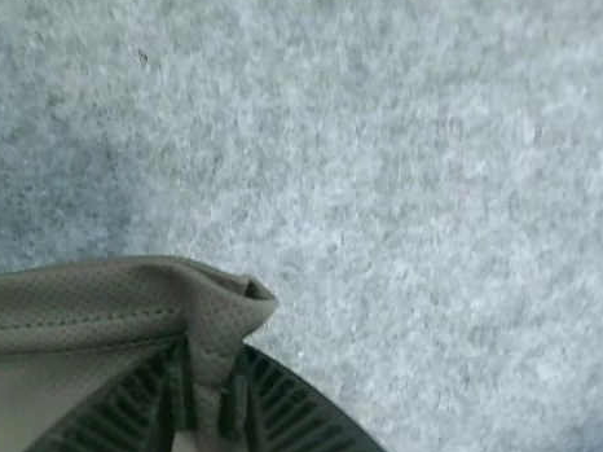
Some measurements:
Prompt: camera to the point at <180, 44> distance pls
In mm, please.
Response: It's 160 mm away.

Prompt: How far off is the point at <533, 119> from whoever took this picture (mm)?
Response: About 172 mm from the camera.

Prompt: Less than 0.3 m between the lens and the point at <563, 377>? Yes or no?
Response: Yes.

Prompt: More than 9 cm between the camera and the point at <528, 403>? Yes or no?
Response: Yes.

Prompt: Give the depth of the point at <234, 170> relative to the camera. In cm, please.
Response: Depth: 16.6 cm.

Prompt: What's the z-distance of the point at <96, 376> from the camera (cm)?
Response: Around 15.1 cm.

